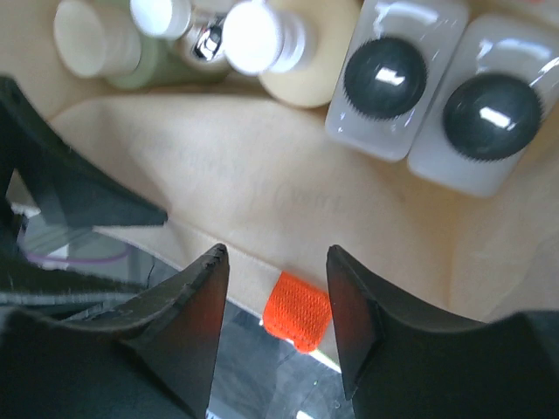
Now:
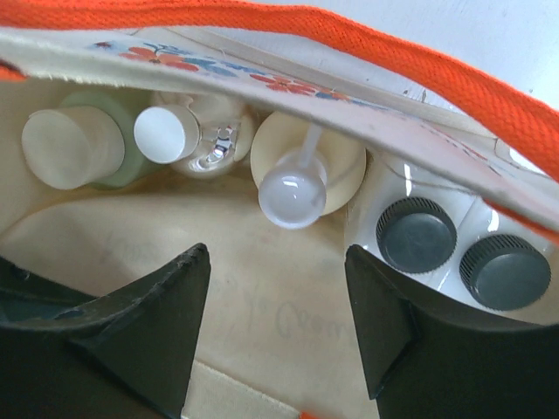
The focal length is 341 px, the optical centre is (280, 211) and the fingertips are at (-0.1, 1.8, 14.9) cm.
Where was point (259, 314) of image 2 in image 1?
[261, 194]
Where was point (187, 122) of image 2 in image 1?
out of view
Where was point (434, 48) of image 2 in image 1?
out of view
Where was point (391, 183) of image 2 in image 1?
[363, 24]
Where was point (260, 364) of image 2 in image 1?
[255, 234]
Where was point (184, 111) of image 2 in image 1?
out of view
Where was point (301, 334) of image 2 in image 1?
[292, 208]
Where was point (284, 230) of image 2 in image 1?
[286, 117]
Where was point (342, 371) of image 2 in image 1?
[322, 236]
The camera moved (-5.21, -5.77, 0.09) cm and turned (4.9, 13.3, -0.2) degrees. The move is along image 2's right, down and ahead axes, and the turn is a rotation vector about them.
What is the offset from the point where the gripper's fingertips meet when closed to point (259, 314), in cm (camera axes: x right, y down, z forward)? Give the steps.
Same point in image 1: (261, 194)
Lens distortion: small
With the camera's turn undone = (261, 194) rotated by (-4.9, -13.3, 0.2) degrees = (179, 223)
Disparity in y = 223 - 314 = -91 px
Pixels from centre = 223 - 211 = 12 px
Depth = (focal length * move down - pixels from centre * move ahead) / disparity = (341 * (-5.77) - 12 * 0.09) / (-91) = (-1967.57 - 1.08) / (-91) = -1968.65 / (-91) = 21.6 cm
Right of the camera = (x - centre x) * depth / focal length = (259 - 280) * 21.6 / 341 = -1.3 cm
Down from the camera = (y - centre y) * depth / focal length = (314 - 211) * 21.6 / 341 = 6.5 cm
Offset = (right, down, depth) - fingertips = (-1.3, 6.5, 21.6) - (-0.1, 1.8, 14.9) = (-1.2, 4.7, 6.7) cm
If I closed now, would that point be between the fingertips? no
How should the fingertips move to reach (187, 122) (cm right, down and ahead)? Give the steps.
Same point in image 1: out of view, so can't triangulate
Depth: about 17.6 cm
Right of the camera = (x - centre x) * depth / focal length = (187 - 280) * 17.6 / 341 = -4.8 cm
Down from the camera = (y - centre y) * depth / focal length = (122 - 211) * 17.6 / 341 = -4.6 cm
Offset = (right, down, depth) - fingertips = (-4.8, -4.6, 17.6) - (-0.1, 1.8, 14.9) = (-4.7, -6.4, 2.7) cm
If I closed now, would that point be between the fingertips? no
